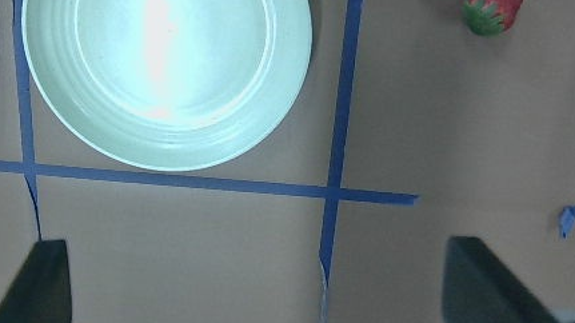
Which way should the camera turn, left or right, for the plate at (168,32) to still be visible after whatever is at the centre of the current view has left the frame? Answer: Left
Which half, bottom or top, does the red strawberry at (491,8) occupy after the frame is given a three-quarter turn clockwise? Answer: Top
